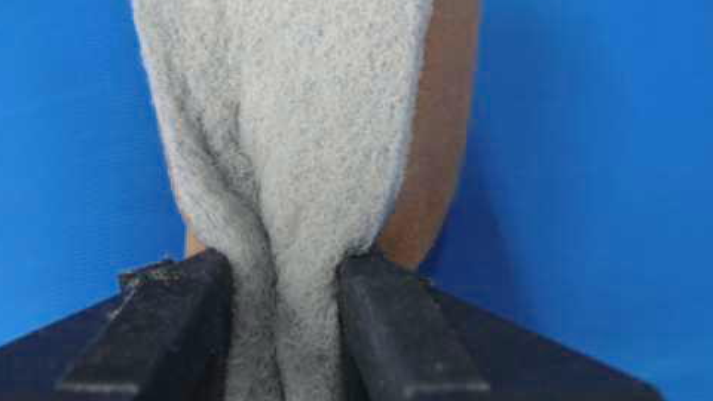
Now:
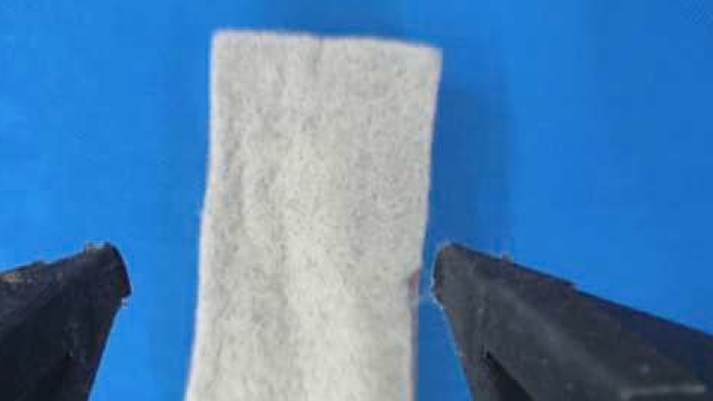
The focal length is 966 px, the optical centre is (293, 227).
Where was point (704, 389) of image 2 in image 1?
on the gripper
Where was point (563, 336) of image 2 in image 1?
on the gripper
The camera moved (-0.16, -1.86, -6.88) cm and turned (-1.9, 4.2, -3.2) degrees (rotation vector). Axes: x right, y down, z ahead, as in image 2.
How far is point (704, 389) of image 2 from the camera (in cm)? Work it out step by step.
Match in image 1: it moves with the camera, so can't triangulate
Estimated depth ≈ 8.4 cm
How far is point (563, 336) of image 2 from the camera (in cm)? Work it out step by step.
Match in image 1: it moves with the camera, so can't triangulate
Estimated depth ≈ 10.0 cm
